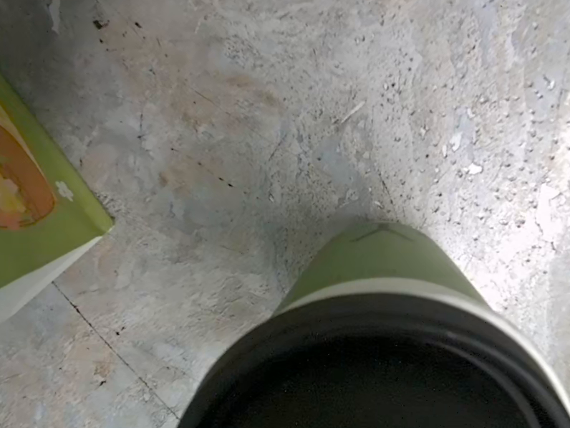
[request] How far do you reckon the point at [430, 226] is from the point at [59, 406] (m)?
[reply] 0.197 metres
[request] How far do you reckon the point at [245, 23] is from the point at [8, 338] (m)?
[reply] 0.175 metres
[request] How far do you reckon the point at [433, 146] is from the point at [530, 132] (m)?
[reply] 0.038 metres
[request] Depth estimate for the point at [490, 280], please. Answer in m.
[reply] 0.196 metres
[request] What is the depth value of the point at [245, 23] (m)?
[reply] 0.194 metres
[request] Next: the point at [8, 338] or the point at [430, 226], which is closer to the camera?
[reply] The point at [430, 226]
